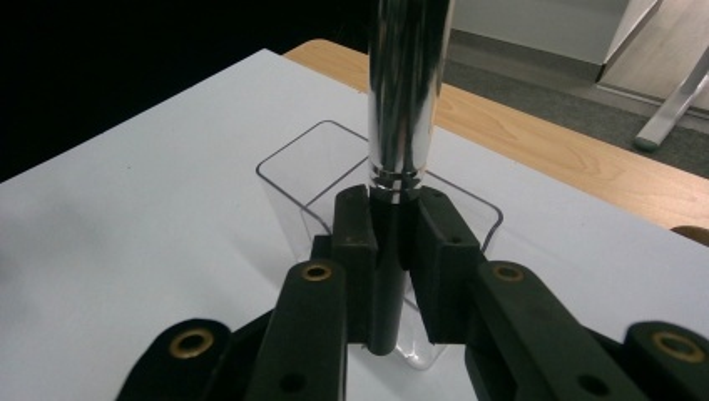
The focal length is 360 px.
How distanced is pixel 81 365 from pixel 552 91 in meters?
1.714

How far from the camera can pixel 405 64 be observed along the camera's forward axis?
2.80 inches

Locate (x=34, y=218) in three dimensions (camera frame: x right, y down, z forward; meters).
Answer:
(-0.313, 0.018, 0.354)

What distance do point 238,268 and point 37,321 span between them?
157 mm

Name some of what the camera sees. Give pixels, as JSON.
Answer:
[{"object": "clear plastic organizer", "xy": [293, 167]}]

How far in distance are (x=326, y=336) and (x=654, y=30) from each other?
92.03 inches

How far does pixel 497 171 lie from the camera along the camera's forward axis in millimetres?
328

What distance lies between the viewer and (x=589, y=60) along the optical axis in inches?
58.57

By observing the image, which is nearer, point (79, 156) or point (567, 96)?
point (79, 156)

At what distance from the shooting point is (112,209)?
350 millimetres

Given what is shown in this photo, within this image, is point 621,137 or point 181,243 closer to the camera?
point 181,243

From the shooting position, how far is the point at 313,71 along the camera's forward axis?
1.580ft

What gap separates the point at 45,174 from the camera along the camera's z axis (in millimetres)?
396

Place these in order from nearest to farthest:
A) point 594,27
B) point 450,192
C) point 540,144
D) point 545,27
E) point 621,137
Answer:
point 450,192
point 540,144
point 621,137
point 594,27
point 545,27

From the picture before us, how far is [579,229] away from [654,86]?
1632 millimetres

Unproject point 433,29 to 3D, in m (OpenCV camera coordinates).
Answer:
(0.015, -0.032, 0.067)

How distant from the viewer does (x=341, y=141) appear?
0.235 m

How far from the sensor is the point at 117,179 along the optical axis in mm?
379
